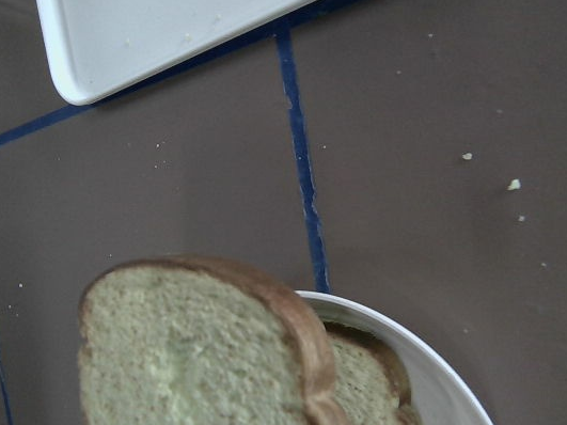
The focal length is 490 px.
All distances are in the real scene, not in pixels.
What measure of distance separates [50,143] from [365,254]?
0.966ft

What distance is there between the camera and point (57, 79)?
38.5 cm

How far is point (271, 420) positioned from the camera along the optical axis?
0.454 feet

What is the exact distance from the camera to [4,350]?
0.50 metres

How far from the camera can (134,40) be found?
0.35m

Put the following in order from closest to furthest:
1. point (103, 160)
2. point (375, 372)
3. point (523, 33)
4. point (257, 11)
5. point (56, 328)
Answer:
point (523, 33), point (375, 372), point (257, 11), point (103, 160), point (56, 328)

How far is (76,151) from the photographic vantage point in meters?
0.40

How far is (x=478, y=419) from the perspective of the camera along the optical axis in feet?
0.77

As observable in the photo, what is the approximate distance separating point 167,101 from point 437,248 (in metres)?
0.20

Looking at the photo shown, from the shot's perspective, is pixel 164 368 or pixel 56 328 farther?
pixel 56 328

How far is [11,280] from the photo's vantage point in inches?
18.73

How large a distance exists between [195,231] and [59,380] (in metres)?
0.23

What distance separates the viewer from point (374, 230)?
0.27 meters

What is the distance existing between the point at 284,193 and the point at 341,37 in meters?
0.09

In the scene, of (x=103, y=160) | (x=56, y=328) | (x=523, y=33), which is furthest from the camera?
(x=56, y=328)

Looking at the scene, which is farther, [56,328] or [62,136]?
[56,328]

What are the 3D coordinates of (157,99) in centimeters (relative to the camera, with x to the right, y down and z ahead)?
(-8.8, -7.8, 34.4)

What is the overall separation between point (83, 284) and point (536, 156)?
0.35 m

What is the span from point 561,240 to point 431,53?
105 millimetres

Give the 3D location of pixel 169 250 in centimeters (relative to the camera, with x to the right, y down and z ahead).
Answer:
(-8.3, 2.7, 35.4)

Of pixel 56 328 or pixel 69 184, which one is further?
pixel 56 328

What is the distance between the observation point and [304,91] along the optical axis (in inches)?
11.08

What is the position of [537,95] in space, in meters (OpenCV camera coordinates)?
(0.111, -0.051, 0.221)
